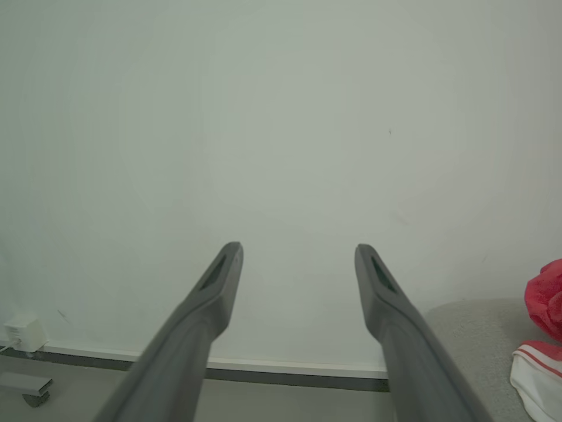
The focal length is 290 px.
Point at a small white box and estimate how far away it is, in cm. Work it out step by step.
Position in the image: (23, 327)
Opposite edges: (19, 315), (32, 352)
Size in pixels = sqrt((32 - 19)^2 + (352 - 315)^2) = 39 px
Actual size ≈ 11.2 cm
Depth = focal length * actual size / size in pixels = 290 * 11.2 / 39 = 83.3 cm
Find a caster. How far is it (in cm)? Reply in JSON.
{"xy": [34, 400], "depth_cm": 69.5}
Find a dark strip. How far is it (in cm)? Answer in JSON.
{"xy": [362, 384], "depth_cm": 68.2}
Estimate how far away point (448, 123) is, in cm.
47.2
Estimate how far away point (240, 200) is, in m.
0.581
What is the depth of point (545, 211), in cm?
49.0
